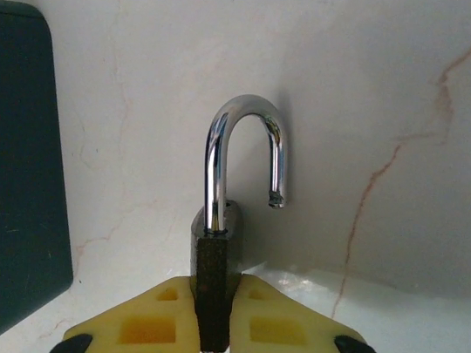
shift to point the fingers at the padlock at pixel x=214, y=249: 0 millimeters to the right, 23 millimeters up
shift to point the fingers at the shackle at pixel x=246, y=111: 7 millimeters to the right, 50 millimeters up
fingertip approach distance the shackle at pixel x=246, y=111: 8 millimeters
